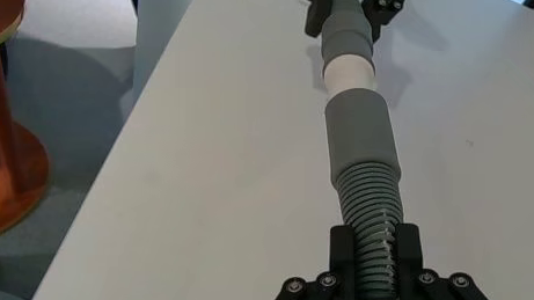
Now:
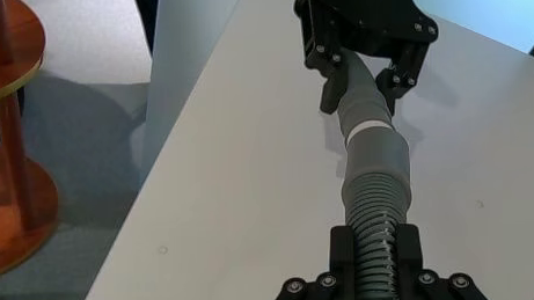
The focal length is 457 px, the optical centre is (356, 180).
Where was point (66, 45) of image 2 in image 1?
[48, 7]
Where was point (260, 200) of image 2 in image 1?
[245, 134]
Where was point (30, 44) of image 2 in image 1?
[9, 0]
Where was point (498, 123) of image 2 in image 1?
[488, 69]
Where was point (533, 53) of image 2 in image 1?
[526, 4]
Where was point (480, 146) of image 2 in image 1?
[468, 90]
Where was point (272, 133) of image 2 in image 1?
[257, 72]
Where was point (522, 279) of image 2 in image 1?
[508, 215]
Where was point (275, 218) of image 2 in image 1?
[260, 151]
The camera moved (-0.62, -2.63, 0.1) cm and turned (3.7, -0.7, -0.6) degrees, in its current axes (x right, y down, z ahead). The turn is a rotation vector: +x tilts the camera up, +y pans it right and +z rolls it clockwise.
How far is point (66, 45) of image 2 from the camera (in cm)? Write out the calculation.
Match in image 1: (48, 7)
Lens distortion: small
Without the rotation = (48, 7) rotated by (-3.7, 0.7, 0.6) degrees = (64, 38)
Parallax in y = 38 − 45 = -7 px, too small to triangulate
Depth by eye ≈ 155.3 cm
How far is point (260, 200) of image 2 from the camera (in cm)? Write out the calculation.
Match in image 1: (245, 134)
Lens distortion: small
Without the rotation = (245, 134) rotated by (-3.7, 0.7, 0.6) degrees = (252, 163)
Parallax in y = 163 − 200 = -37 px
Pixels from centre = 163 − 180 = -17 px
Depth = (focal length × move down − pixels from centre × move ahead) ÷ parallax = (457 × (-2.63) − (-17) × 0.1) ÷ (-37) = (-1201.91 − (-1.7)) ÷ (-37) = -1200.21 ÷ (-37) = 32.4 cm
